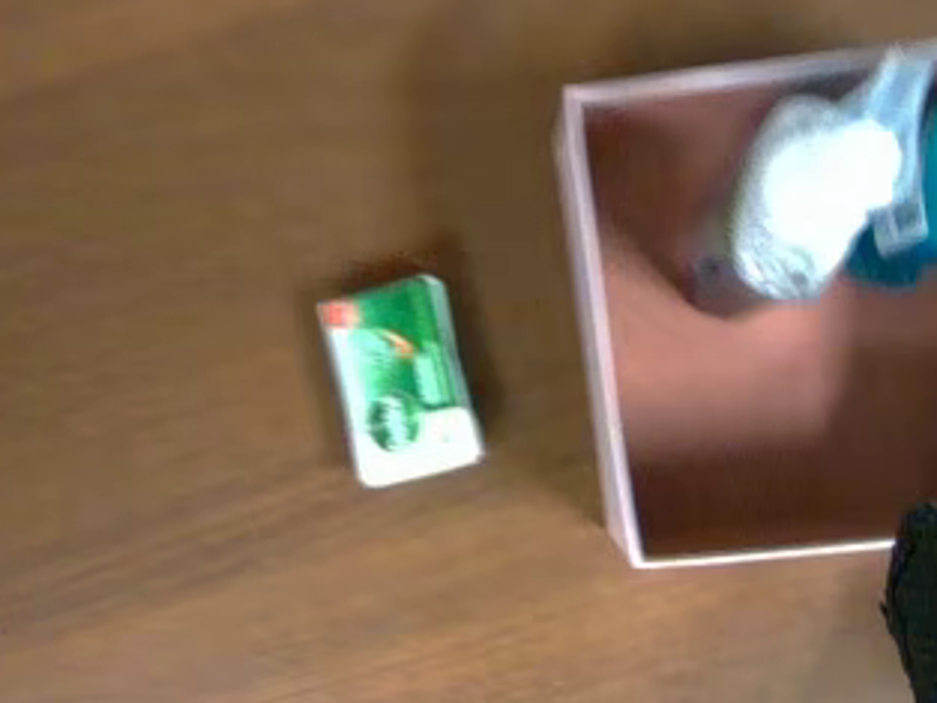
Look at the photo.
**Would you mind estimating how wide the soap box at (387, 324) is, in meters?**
0.057 meters or so.

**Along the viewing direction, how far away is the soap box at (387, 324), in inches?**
Approximately 18.0 inches.

